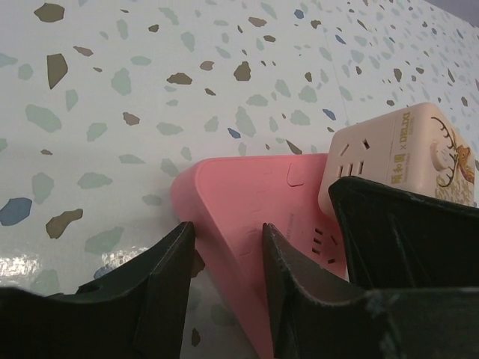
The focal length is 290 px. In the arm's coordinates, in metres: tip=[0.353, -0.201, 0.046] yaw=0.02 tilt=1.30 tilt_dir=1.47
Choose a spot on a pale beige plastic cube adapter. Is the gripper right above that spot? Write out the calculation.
Pale beige plastic cube adapter: pixel (408, 149)
Where the gripper would land: (228, 230)
Gap right in the picture ≈ 0.063 m
Gap up in the picture ≈ 0.029 m
Picture right, in the arm's axes = (cos(yaw), sin(yaw)) = (cos(0.02), sin(0.02)) = (1.000, 0.020)
Picture up, in the arm's axes = (-sin(yaw), cos(yaw)) = (-0.020, 1.000)
Move = gap right × picture right + gap up × picture up = 0.063 × (1.000, 0.020) + 0.029 × (-0.020, 1.000) = (0.062, 0.030) m
New position = tip + move = (0.353, -0.201) + (0.062, 0.030) = (0.415, -0.171) m
Length of the move = √(0.062² + 0.030²) = 0.069 m
Lined up (within 0.02 m)? 0.069 ≥ 0.02, so no
